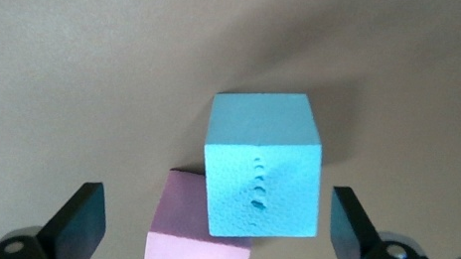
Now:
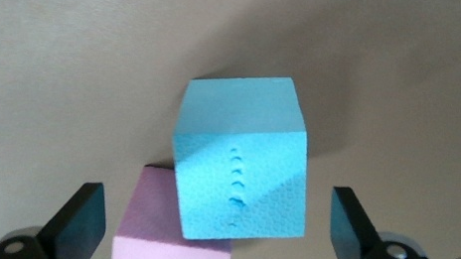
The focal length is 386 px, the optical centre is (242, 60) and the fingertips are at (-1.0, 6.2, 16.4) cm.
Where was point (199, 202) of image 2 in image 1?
[225, 204]
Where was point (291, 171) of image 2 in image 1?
[306, 179]
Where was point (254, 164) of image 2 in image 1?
[275, 172]
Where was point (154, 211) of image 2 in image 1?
[181, 211]
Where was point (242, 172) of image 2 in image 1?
[263, 178]
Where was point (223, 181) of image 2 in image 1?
[246, 186]
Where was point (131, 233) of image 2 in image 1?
[162, 230]
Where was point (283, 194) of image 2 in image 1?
[299, 199]
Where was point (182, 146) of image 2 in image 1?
[212, 154]
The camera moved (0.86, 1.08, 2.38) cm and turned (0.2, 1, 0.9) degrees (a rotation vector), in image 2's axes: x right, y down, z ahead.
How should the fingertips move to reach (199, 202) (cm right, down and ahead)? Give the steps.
Match in image 1: (225, 204)
Lens distortion: small, but the point shifts too little to triangulate reliably
Depth by eye ≈ 17.8 cm
Right of the camera = (x − centre x) × depth / focal length = (199 − 242) × 17.8 / 386 = -2.0 cm
Down from the camera = (y − centre y) × depth / focal length = (202 − 60) × 17.8 / 386 = 6.5 cm
Offset = (right, down, depth) − fingertips = (-2.0, 6.5, 17.8) − (-1.0, 6.2, 16.4) = (-1.0, 0.3, 1.4) cm
Between the fingers? maybe
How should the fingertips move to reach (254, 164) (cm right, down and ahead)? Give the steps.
Match in image 1: (275, 172)
Lens distortion: small
Corrected for the turn = (275, 172) rotated by (-0.2, -1, -0.9) degrees = (270, 173)
Disparity in x = 270 − 254 = 16 px
Pixels from centre = 270 − 242 = 28 px
Depth = (focal length × move right − pixels from centre × move ahead) / disparity = (386 × 0.86 − 28 × 2.38) / 16 = (331.96 − 66.64) / 16 = 265.32 / 16 = 16.6 cm
Right of the camera = (x − centre x) × depth / focal length = (254 − 242) × 16.6 / 386 = 0.5 cm
Down from the camera = (y − centre y) × depth / focal length = (164 − 60) × 16.6 / 386 = 4.5 cm
Offset = (right, down, depth) − fingertips = (0.5, 4.5, 16.6) − (-1.0, 6.2, 16.4) = (1.5, -1.7, 0.2) cm
Between the fingers? maybe
